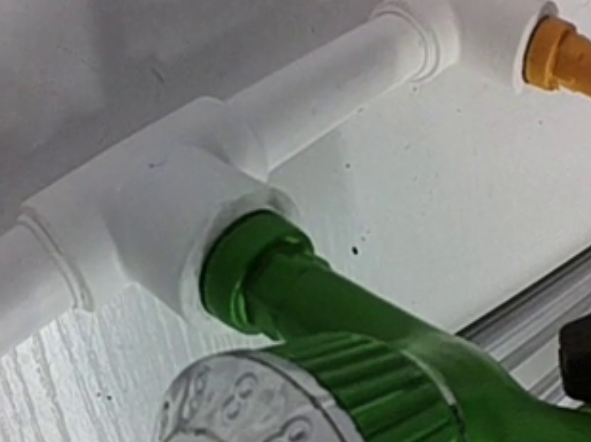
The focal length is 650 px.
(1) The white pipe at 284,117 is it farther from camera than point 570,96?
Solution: no
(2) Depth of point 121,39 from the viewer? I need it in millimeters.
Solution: roughly 184 mm
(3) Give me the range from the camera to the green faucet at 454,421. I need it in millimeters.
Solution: roughly 79 mm
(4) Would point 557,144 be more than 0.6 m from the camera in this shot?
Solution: no
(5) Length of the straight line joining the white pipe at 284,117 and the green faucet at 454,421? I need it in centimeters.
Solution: roughly 12.7 cm
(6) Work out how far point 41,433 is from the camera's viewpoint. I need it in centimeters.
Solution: roughly 17.7 cm
